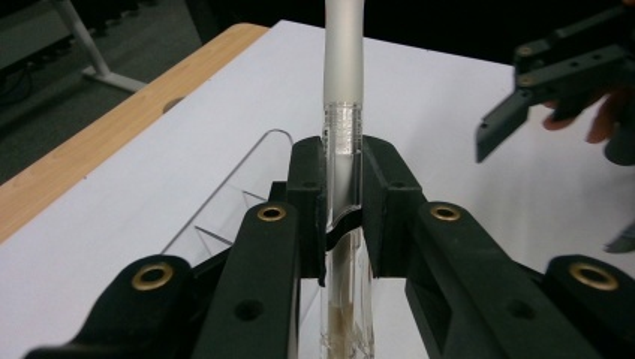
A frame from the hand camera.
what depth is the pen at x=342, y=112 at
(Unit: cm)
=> 9.4
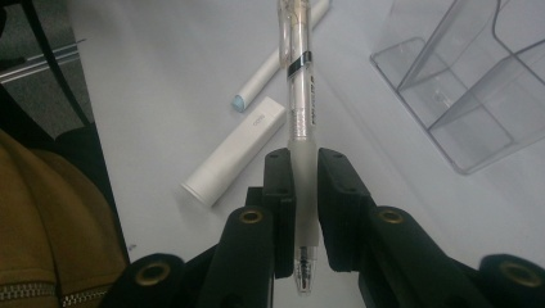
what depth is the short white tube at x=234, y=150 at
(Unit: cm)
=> 18.8
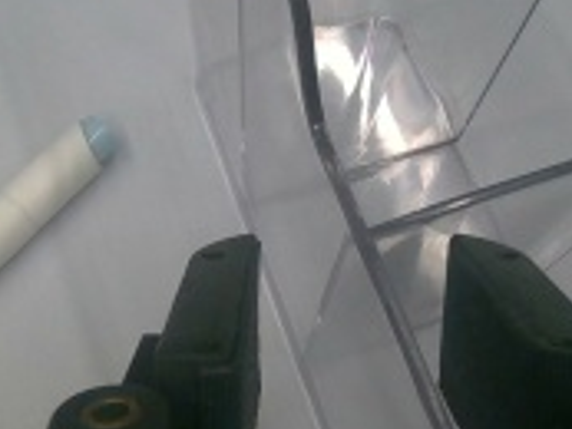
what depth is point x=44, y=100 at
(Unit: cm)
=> 18.7
